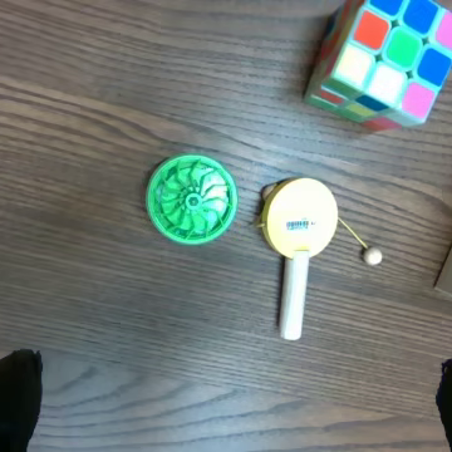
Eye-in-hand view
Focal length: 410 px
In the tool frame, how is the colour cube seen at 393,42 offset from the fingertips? 7.5 cm to the right / 6.6 cm up / 15.2 cm forward
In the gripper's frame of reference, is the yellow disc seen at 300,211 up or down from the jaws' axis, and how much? 2.8 cm down
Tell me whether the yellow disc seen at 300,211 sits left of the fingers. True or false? False
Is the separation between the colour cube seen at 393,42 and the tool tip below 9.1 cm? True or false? False
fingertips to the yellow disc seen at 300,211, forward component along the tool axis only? 15.7 cm
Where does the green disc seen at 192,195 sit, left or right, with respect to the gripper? Left
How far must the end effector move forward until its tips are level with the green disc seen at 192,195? 14.4 cm
